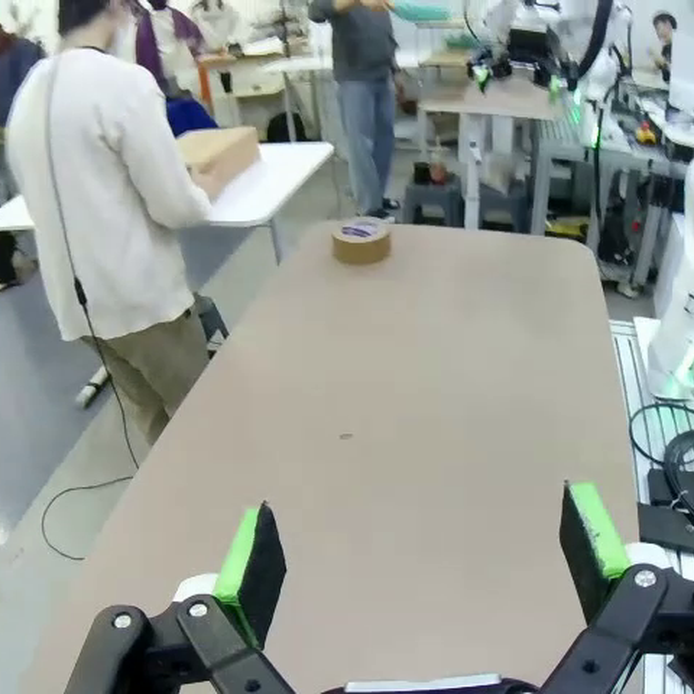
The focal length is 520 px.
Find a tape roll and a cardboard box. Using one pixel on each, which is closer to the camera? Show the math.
Tape roll: at (363, 242), depth ~ 94.4 cm
Cardboard box: at (224, 152), depth ~ 132.7 cm
Compare the depths: 94.4 < 132.7
Answer: tape roll
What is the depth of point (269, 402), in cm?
69.7
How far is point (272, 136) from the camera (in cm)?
371.2
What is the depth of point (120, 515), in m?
0.56
